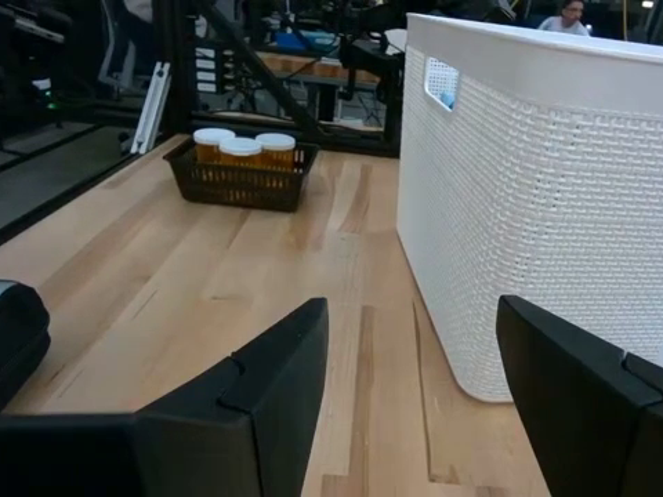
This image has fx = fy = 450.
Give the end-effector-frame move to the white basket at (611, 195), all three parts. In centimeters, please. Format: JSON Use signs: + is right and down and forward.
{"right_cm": 9.9, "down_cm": -0.5, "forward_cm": 11.2}
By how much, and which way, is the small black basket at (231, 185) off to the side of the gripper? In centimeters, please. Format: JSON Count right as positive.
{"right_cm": -17.1}
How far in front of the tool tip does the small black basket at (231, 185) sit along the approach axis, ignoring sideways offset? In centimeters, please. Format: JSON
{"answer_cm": 38.3}
